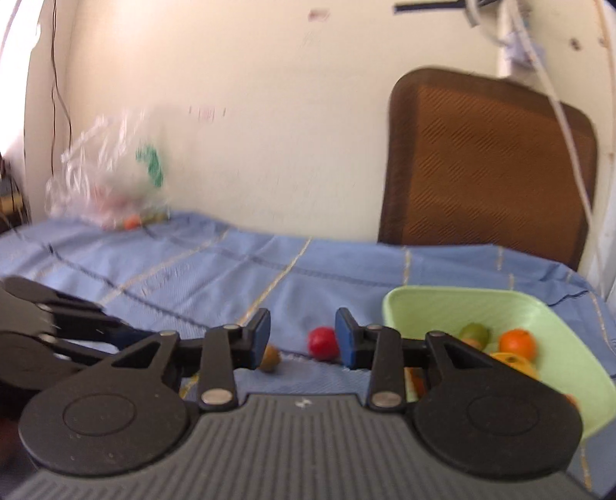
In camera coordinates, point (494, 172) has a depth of 337 mm.
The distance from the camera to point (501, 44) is 231 mm.
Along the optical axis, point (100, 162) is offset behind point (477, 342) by 256 mm.
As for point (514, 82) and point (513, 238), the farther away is point (513, 238).
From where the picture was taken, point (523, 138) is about 299 mm away.
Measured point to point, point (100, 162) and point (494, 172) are 691 mm apart.
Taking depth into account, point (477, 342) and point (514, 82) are 356 mm apart.
